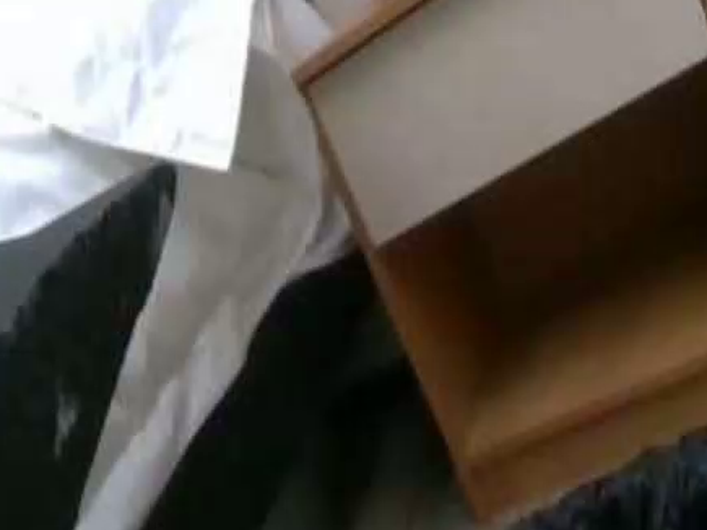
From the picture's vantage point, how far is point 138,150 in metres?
0.540

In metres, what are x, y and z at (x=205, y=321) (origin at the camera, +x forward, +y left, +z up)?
(0.594, 0.107, -0.030)

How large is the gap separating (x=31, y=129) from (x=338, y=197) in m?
0.333

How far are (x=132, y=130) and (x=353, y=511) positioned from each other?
0.609 metres

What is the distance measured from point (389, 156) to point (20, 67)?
1.124ft

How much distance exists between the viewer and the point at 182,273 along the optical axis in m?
0.575

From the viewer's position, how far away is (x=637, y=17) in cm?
66.0

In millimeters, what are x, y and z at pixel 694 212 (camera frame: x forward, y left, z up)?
(926, -415, 48)

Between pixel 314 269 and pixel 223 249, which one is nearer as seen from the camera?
pixel 223 249

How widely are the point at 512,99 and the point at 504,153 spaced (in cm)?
4.1

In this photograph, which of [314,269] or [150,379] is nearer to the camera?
[150,379]

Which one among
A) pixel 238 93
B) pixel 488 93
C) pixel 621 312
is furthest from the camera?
pixel 621 312

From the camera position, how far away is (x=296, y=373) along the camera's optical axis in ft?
2.752

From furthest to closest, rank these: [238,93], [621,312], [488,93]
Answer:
[621,312] → [488,93] → [238,93]

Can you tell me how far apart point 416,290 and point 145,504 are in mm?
401

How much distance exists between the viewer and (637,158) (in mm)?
940

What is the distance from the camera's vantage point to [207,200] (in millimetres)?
598

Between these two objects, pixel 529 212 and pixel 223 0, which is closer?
pixel 223 0

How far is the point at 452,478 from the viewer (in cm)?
97.4

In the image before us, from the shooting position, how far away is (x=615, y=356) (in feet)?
2.720

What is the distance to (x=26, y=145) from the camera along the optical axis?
530 millimetres

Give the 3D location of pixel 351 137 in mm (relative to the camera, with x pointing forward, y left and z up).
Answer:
(779, 1, 95)

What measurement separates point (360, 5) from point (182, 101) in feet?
1.928
